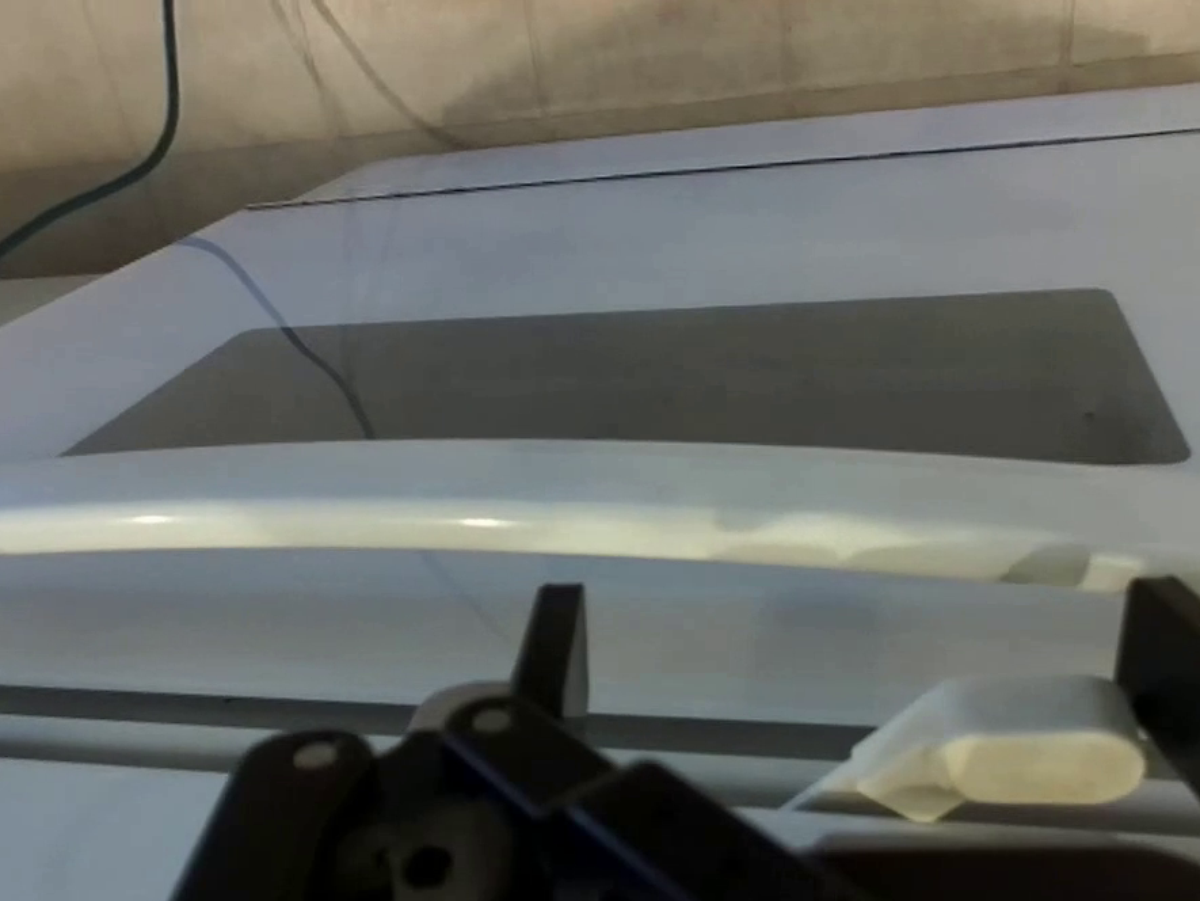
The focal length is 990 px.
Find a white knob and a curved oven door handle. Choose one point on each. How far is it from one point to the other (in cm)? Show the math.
White knob: at (1035, 767), depth ≈ 15.6 cm
Curved oven door handle: at (609, 527), depth ≈ 20.4 cm
Gap in the image plane ≈ 7.9 cm
Depth gap = 20.4 − 15.6 = 4.8 cm
Distance = √(gap in the image plane² + depth gap²) = √(7.9² + 4.8²) = 9.2 cm
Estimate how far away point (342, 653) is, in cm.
25.7
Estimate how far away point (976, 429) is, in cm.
32.0
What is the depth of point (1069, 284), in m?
0.42
